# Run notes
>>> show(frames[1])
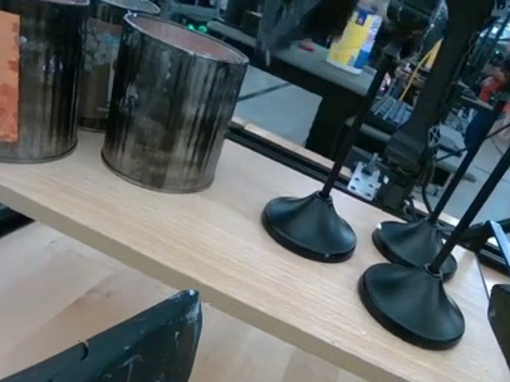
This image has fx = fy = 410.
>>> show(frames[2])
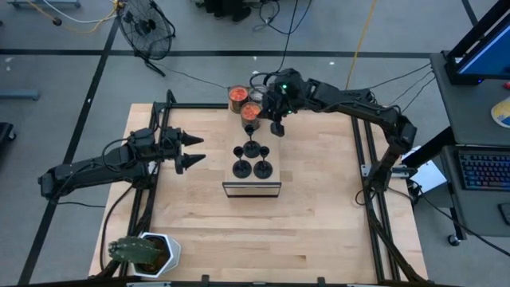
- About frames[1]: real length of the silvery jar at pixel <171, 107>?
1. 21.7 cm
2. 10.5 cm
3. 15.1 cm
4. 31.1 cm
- 2. 10.5 cm
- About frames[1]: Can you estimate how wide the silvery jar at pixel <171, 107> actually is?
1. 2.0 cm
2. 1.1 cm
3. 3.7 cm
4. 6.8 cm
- 4. 6.8 cm
